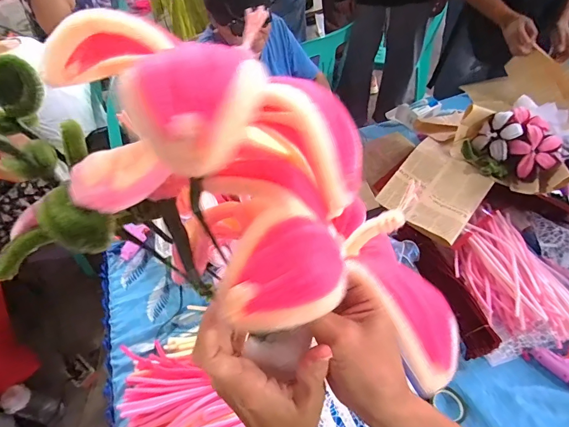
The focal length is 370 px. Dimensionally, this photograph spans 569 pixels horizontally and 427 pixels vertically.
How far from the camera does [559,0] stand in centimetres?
106.5

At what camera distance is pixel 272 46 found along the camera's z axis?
118.8 centimetres

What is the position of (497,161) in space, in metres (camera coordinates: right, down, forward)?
(0.499, -0.123, 0.828)

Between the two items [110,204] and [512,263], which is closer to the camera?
[110,204]

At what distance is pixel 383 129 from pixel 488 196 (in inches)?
15.90

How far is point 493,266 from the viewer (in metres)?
0.72

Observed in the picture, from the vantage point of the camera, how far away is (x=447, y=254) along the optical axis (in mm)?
796

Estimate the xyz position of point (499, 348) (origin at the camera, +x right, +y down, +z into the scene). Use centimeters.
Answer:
(40.0, 25.1, 65.7)

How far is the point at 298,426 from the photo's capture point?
24.5 centimetres

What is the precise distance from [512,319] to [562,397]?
5.59 inches

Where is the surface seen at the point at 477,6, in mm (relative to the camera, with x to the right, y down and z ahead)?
(609, -655, 1119)

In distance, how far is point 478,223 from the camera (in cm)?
78.1

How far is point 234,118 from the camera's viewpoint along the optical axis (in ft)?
0.32

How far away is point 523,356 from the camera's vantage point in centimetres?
64.7

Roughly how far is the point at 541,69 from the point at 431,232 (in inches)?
27.18

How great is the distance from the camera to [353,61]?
173.4 centimetres

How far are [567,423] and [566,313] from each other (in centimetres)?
18.4

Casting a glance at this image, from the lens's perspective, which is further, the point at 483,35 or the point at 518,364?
the point at 483,35

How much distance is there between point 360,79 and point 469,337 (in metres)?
1.51

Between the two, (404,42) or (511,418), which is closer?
(511,418)

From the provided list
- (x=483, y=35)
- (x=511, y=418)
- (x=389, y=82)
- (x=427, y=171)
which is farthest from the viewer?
(x=389, y=82)

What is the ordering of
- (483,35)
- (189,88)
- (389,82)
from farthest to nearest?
(389,82) → (483,35) → (189,88)

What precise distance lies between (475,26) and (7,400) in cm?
185.4
